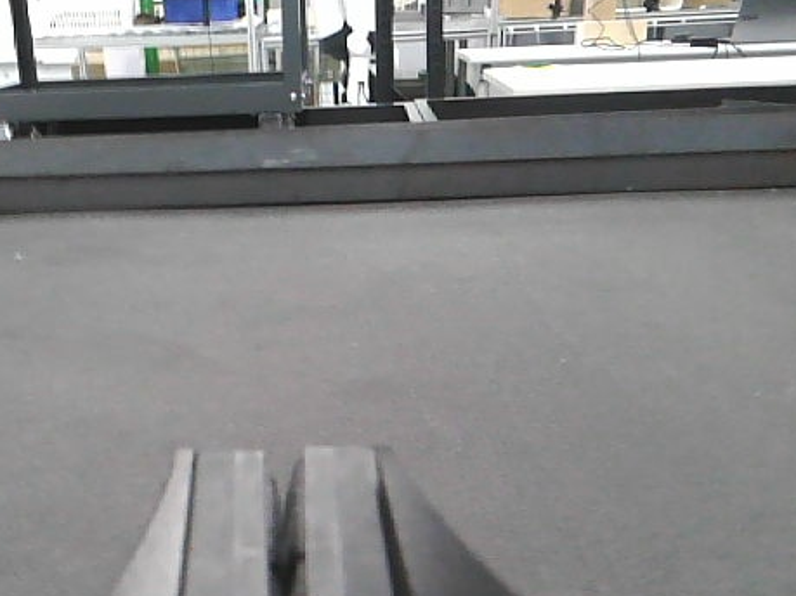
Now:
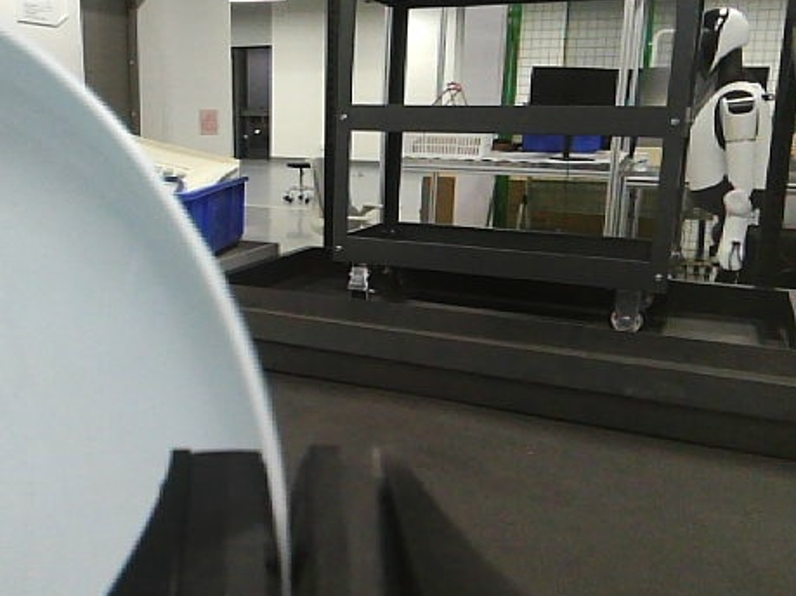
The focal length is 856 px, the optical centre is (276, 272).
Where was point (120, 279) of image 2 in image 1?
out of view
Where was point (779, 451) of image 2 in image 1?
[401, 195]
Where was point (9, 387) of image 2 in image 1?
out of view
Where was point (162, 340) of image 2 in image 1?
out of view
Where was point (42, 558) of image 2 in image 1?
out of view
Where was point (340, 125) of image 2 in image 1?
out of view
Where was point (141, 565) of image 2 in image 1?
on the gripper
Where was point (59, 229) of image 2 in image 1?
out of view
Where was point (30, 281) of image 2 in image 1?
out of view
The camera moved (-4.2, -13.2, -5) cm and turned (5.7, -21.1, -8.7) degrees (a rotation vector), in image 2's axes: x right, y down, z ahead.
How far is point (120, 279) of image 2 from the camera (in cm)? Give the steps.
Match in image 1: out of view, so can't triangulate
Depth by eye: about 15.3 cm
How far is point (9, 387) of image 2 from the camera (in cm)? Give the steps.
Match in image 1: out of view, so can't triangulate
Depth by eye: about 16.8 cm
